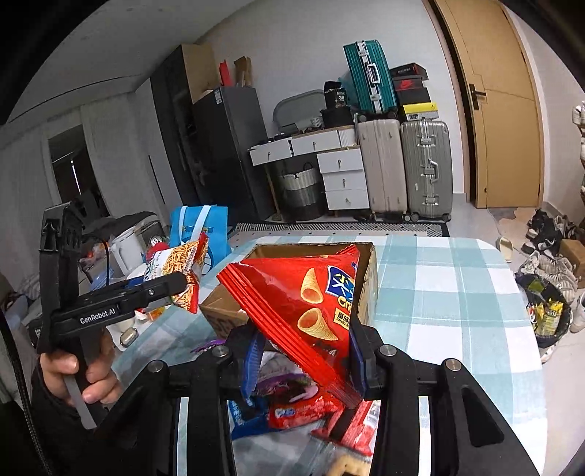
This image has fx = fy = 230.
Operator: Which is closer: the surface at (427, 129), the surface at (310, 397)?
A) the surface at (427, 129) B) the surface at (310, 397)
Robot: B
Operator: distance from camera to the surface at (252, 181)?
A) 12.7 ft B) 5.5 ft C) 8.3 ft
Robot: C
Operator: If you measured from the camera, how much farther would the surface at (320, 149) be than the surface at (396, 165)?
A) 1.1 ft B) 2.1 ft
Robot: A
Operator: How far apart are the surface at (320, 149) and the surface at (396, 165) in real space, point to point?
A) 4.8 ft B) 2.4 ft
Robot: B
